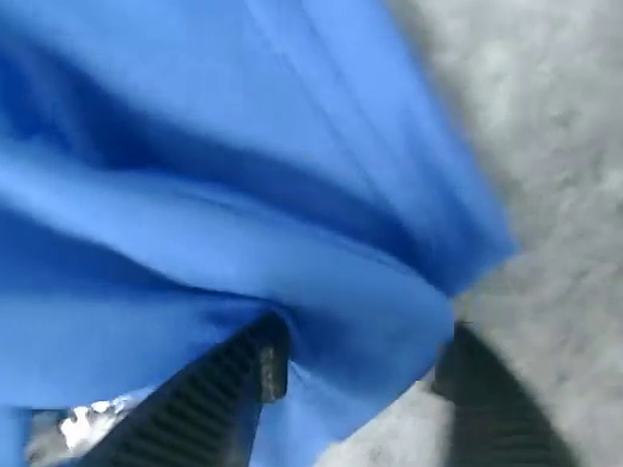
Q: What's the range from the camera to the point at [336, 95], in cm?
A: about 9.7 cm
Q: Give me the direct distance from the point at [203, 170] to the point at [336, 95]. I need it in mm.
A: about 30 mm
